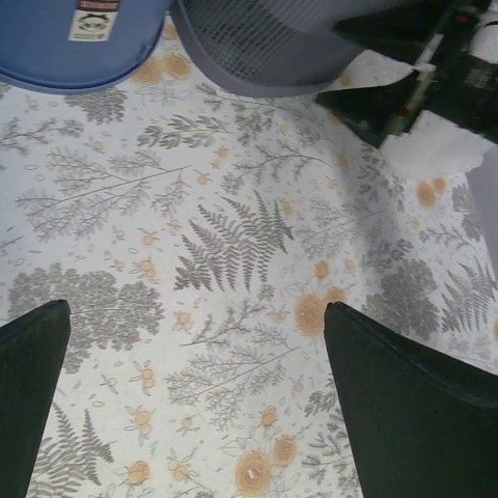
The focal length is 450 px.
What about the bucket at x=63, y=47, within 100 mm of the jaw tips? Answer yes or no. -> No.
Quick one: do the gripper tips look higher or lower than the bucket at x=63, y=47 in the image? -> Lower.
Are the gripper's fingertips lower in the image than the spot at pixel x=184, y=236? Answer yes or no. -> Yes.
